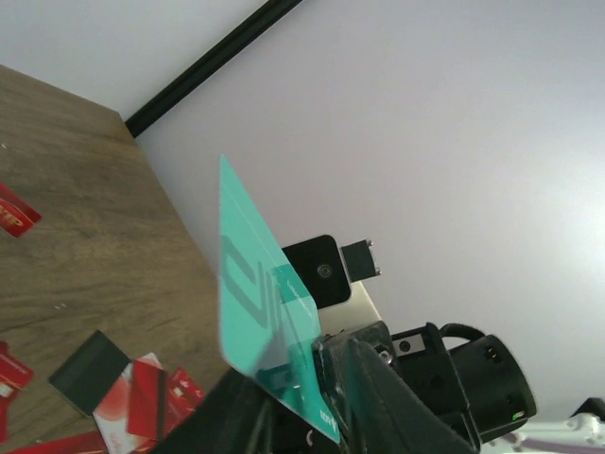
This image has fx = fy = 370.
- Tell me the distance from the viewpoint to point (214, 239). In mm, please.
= 784
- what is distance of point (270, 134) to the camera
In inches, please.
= 29.9
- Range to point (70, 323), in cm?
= 39.4
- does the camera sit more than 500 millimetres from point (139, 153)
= yes
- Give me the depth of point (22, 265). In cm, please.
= 38.5
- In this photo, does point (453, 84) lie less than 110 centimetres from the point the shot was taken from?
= yes
